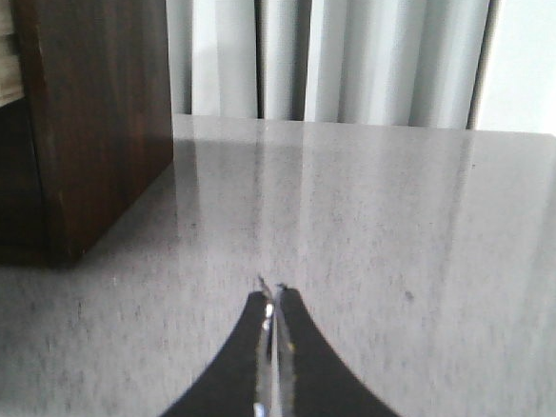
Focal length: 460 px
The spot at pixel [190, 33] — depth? Approximately 73.8 cm
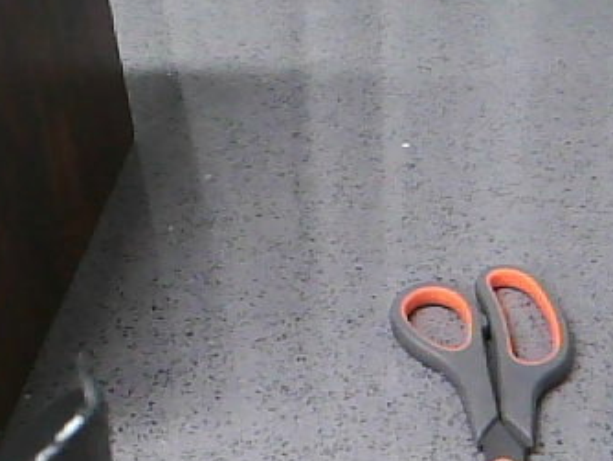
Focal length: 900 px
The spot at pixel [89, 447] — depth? Approximately 10.6 cm
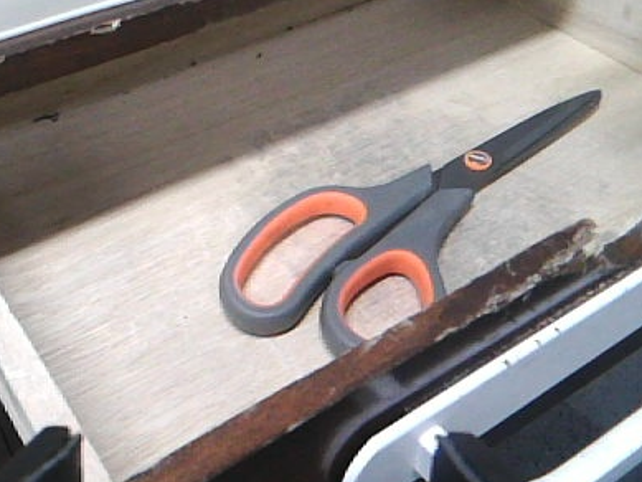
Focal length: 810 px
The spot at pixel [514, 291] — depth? Approximately 19.5 cm
